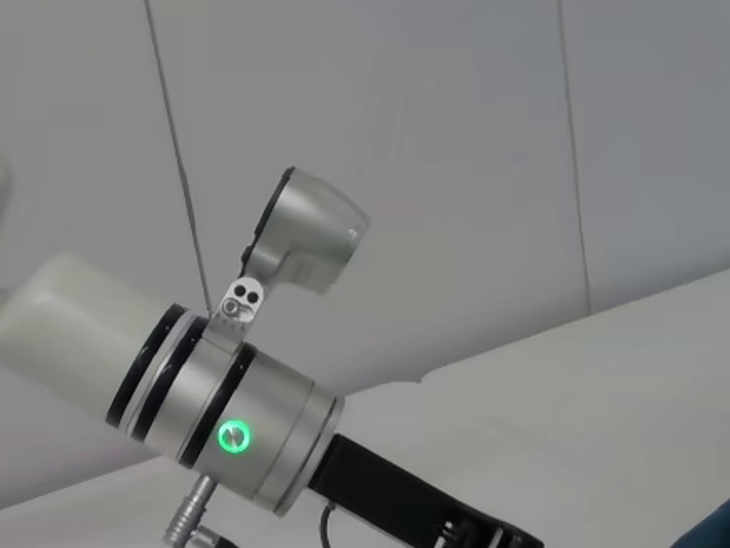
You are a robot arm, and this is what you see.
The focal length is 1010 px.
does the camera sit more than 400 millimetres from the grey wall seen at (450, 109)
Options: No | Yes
Yes
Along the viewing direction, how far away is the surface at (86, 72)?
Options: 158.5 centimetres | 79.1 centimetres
79.1 centimetres
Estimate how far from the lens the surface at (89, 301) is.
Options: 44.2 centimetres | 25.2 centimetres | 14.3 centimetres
44.2 centimetres
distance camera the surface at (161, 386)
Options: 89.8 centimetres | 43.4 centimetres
43.4 centimetres
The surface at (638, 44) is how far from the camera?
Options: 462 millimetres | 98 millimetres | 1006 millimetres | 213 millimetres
1006 millimetres
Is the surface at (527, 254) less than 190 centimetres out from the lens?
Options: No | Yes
Yes
